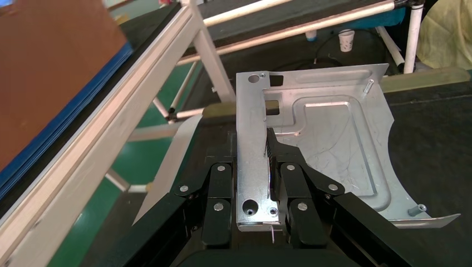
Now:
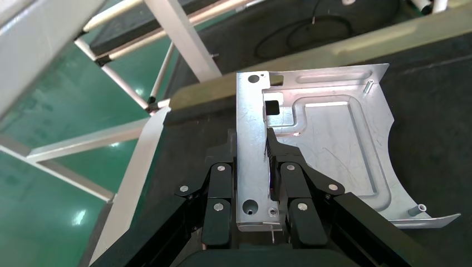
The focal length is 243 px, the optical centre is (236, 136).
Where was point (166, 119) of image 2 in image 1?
[199, 123]
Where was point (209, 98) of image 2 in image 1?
[230, 113]
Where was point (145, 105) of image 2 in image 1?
[166, 114]
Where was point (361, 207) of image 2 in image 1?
on the gripper
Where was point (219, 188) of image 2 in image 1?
on the gripper
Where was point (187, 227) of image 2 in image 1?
on the gripper
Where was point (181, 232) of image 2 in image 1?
on the gripper
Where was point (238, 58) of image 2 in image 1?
hidden
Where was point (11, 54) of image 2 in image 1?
[152, 81]
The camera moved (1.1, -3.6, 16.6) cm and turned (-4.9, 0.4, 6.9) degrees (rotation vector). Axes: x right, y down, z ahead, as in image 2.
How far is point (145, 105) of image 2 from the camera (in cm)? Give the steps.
Match in image 1: (166, 114)
Lens distortion: small
Without the rotation = (166, 114) rotated by (4.9, -0.4, -6.9) degrees = (160, 102)
Disparity in x = 160 - 145 = 15 px
Pixels from centre = 160 - 236 = -76 px
Depth = (focal length * move right - pixels from centre * move ahead) / disparity = (243 * 1.1 - (-76) * 16.6) / 15 = (267.3 - (-1261.6)) / 15 = 1528.9 / 15 = 101.9 cm
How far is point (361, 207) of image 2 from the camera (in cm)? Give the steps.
Match in image 1: it moves with the camera, so can't triangulate
Estimated depth: about 9.6 cm
